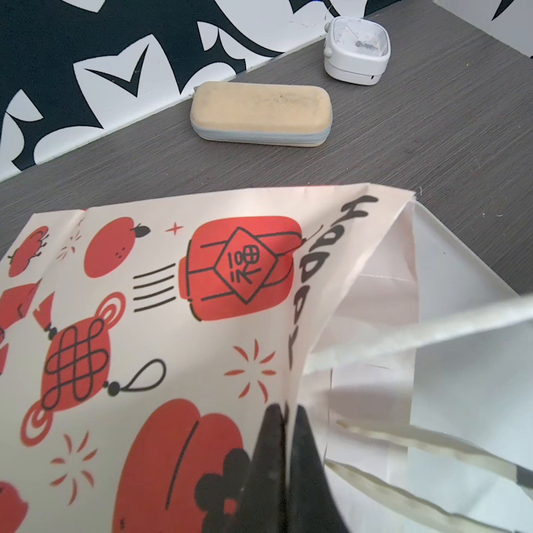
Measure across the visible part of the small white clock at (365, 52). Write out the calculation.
Real size ≈ 9.0 cm
Endpoints: (325, 47), (389, 55)
Apparent size = √((389 - 325)² + (55 - 47)²) = 64 px
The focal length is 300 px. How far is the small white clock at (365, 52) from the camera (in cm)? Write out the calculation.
Distance from the camera = focal length · real size / apparent size = 300 · 9.0 / 64 = 42.2 cm
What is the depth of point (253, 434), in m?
0.15
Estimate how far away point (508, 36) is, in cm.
53.4
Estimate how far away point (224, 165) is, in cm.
37.8
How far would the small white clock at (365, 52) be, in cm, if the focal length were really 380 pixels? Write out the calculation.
Distance from the camera = focal length · real size / apparent size = 380 · 9.0 / 64 = 53.4 cm
